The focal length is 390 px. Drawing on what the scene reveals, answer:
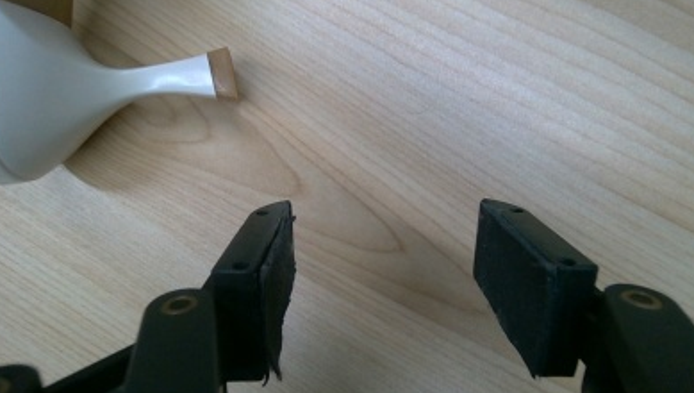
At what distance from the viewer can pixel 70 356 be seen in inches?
5.32

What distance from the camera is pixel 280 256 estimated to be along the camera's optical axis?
85 millimetres

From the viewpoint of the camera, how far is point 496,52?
5.18 inches

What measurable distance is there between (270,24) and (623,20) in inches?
4.76

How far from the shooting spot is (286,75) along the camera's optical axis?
0.442 ft

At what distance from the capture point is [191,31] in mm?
137

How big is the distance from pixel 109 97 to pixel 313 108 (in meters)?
0.061

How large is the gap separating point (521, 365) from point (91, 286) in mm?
150

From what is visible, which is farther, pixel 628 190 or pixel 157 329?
pixel 628 190

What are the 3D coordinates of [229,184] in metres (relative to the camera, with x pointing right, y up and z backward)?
(-0.040, 0.004, -0.134)

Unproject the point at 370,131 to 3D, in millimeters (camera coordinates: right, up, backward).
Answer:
(8, 22, -133)

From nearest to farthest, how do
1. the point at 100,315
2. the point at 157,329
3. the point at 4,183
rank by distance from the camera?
1. the point at 157,329
2. the point at 4,183
3. the point at 100,315

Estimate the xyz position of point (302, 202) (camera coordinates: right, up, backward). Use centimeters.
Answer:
(-1.5, -0.2, -13.3)

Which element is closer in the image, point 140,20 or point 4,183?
point 4,183

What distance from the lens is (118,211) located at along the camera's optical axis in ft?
0.446

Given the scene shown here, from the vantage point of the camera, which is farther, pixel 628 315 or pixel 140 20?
pixel 140 20

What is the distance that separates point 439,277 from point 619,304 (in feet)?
0.225

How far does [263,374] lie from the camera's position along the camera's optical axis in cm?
7.3

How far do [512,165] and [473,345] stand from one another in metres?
0.062

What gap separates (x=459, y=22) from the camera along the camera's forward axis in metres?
0.133

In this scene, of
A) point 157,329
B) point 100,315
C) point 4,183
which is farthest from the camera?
point 100,315

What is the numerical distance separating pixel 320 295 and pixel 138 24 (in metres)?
0.114

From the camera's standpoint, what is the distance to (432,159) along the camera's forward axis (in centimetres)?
13.1
